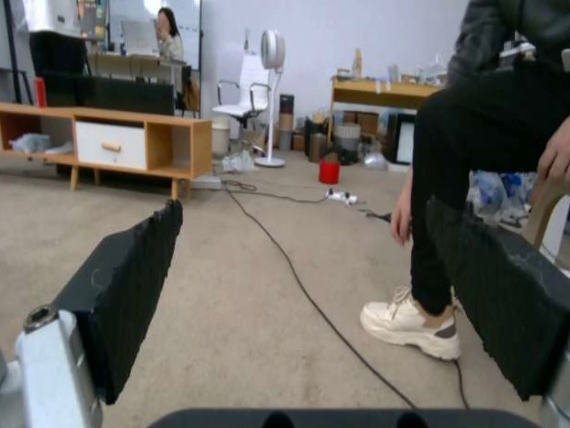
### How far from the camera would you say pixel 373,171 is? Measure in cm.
346.4 cm

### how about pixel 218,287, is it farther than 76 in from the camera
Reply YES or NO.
NO

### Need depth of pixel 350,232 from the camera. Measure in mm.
1707 mm

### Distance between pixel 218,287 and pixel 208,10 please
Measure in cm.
448.6 cm

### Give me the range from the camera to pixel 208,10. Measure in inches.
182.8 in

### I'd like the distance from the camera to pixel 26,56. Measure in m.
3.871 m

